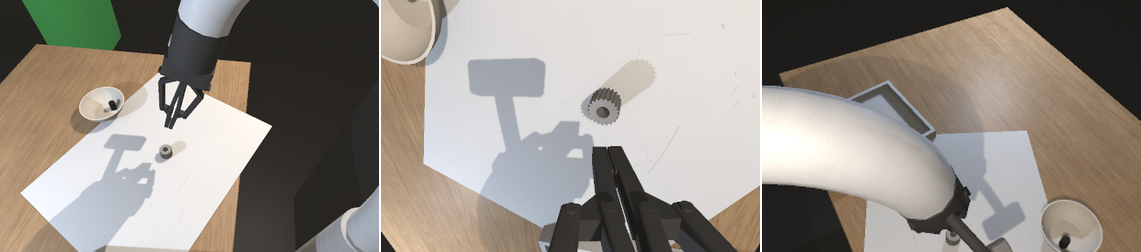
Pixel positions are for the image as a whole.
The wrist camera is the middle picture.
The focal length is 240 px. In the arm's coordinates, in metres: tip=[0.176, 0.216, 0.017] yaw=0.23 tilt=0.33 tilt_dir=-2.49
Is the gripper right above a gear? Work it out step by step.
Gear: pixel (607, 101)
Going straight down, the gripper lands at: (620, 87)
Offset right in the image ≈ -0.007 m
Offset up in the image ≈ -0.004 m
Image right, in the arm's axes = (cos(yaw), sin(yaw)) = (cos(0.23), sin(0.23)) = (0.974, 0.228)
Image up, in the arm's axes = (-sin(yaw), cos(yaw)) = (-0.228, 0.974)
Move = offset right · image right + offset up · image up = -0.007 · (0.974, 0.228) + (-0.004) · (-0.228, 0.974) = (-0.006, -0.005) m
Target = tip + move = (0.176, 0.216) + (-0.006, -0.005) = (0.170, 0.211) m
Distance to move = √((-0.006)² + (-0.005)²) = 0.008 m
Lined up (within 0.02 m)? 0.008 < 0.02, so yes
